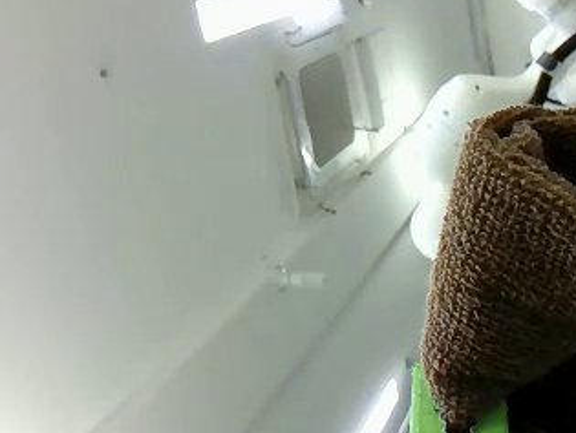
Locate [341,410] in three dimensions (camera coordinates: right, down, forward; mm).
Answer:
(274, 1029, 3428)

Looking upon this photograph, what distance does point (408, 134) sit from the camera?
14.189 ft

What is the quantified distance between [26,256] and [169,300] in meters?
0.647

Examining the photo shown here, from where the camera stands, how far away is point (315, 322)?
10.528 ft

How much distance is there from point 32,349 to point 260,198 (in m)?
1.287

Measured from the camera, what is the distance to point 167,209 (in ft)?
7.718

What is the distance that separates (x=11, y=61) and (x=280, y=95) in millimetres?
1449

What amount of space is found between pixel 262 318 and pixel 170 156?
86.5 cm

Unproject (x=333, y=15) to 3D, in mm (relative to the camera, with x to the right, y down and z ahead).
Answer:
(237, -1074, 3445)

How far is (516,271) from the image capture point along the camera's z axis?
0.339 ft

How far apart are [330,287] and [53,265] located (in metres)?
1.723

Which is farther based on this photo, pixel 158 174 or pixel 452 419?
pixel 158 174

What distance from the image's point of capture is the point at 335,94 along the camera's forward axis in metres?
3.420

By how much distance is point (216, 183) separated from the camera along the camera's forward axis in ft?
8.514

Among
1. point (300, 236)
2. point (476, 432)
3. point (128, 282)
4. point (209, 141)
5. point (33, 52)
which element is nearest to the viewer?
point (476, 432)

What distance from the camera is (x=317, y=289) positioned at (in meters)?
3.237

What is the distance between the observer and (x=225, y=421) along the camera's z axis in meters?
2.584

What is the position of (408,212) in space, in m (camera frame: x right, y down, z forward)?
(0.785, -0.023, 4.296)

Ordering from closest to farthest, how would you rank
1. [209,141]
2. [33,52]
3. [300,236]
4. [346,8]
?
[33,52] < [209,141] < [300,236] < [346,8]

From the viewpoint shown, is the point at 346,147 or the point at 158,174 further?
the point at 346,147

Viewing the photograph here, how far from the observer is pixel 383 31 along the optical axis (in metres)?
3.997

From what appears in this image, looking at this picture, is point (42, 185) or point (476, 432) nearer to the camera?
point (476, 432)

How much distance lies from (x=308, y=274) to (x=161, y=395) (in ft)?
3.007
